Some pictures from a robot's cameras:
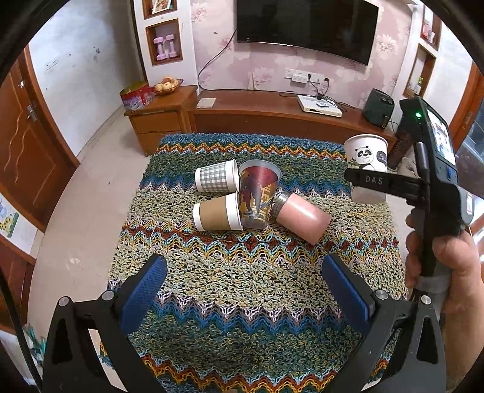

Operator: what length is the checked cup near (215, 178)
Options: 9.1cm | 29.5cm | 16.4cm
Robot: 9.1cm
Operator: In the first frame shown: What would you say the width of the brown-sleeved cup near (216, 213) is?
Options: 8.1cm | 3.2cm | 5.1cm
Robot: 8.1cm
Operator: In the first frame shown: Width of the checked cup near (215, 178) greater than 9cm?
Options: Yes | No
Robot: No
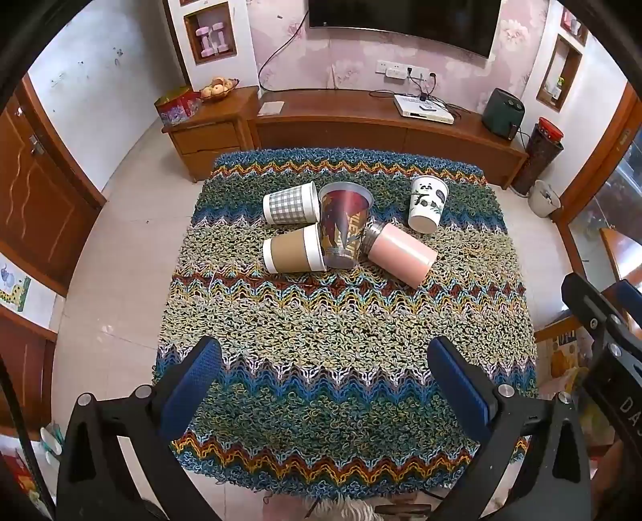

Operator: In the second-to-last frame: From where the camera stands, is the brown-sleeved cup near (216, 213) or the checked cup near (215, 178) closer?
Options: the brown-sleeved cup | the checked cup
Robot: the brown-sleeved cup
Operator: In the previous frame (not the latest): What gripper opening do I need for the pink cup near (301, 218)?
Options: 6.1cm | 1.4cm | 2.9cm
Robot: 6.1cm
